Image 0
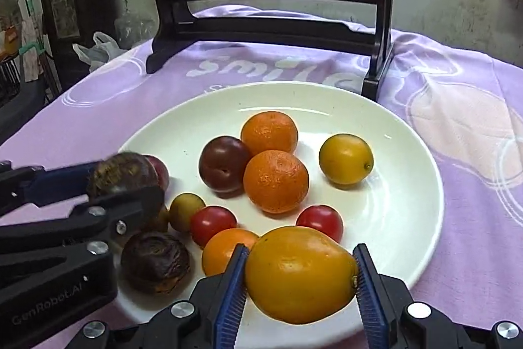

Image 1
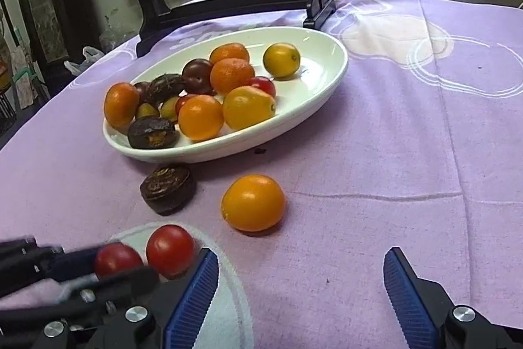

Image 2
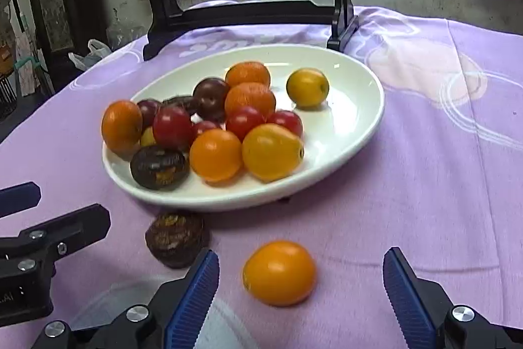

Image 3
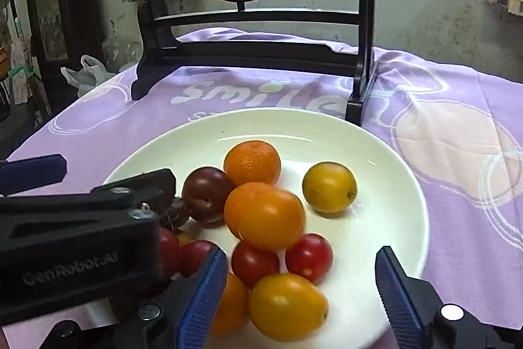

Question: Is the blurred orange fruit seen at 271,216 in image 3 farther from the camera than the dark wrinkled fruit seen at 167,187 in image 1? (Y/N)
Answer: N

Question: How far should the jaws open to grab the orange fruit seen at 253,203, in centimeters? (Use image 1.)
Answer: 3.9 centimeters

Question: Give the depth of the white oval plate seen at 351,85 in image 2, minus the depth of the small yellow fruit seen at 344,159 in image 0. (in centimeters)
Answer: 7.5 centimeters

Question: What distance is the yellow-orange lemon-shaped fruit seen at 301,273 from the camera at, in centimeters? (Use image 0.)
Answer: 9.7 centimeters

